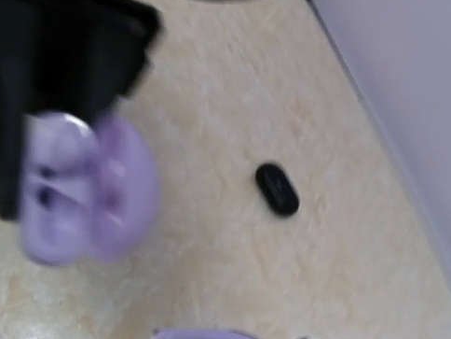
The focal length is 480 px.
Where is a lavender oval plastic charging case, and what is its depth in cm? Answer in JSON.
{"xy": [88, 177], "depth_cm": 14.6}
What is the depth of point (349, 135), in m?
0.718
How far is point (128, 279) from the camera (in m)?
0.387
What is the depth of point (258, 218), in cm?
51.5
